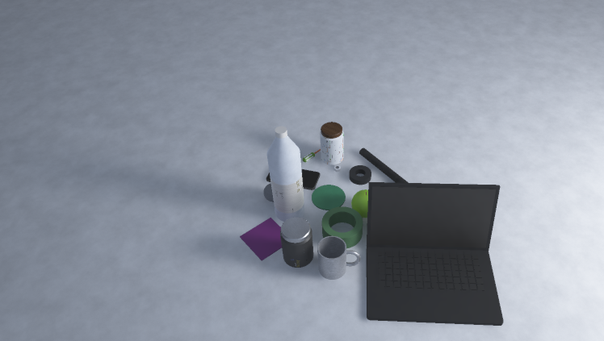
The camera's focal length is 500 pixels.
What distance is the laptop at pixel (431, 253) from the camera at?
1.34 metres
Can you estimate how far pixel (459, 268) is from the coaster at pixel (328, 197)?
0.44 metres
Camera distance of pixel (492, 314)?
1.20 metres
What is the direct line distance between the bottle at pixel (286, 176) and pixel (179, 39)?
1.23 metres
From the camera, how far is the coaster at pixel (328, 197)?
1.52 metres
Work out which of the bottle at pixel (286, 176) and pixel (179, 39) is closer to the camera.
the bottle at pixel (286, 176)
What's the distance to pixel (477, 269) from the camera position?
1.30 metres
